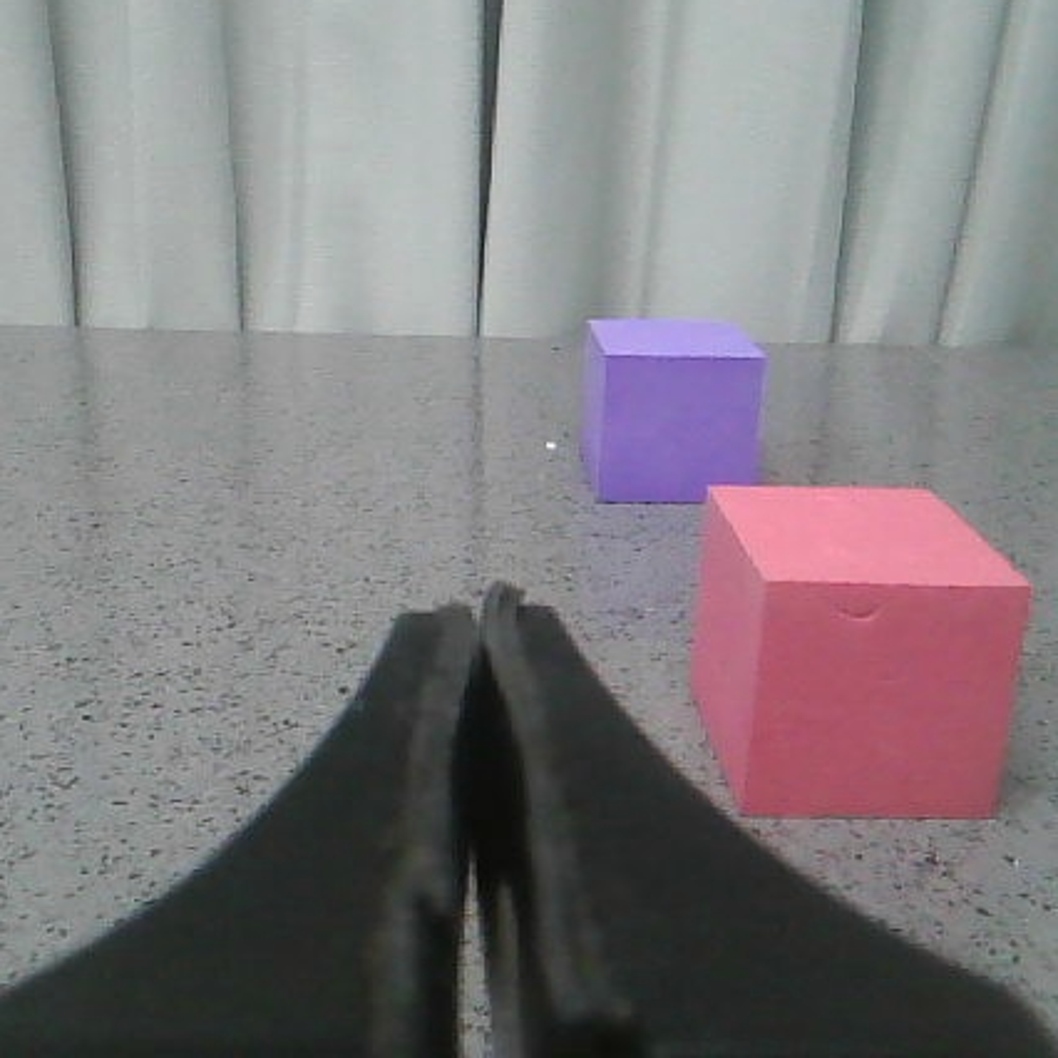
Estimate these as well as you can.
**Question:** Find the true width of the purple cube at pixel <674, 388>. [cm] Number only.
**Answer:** 6.6

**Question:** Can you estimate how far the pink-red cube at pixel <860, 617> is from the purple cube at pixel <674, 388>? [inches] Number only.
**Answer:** 7.8

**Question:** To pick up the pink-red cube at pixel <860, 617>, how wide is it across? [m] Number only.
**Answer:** 0.083

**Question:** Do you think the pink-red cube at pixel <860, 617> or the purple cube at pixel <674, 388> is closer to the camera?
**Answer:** pink-red cube

